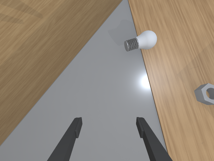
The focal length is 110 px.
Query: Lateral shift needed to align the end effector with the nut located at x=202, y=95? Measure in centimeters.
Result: right by 12.8 cm
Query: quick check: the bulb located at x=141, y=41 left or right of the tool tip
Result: right
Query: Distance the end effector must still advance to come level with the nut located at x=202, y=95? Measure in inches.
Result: around 2.5 in
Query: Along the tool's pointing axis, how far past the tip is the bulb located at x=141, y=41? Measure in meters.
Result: around 0.100 m
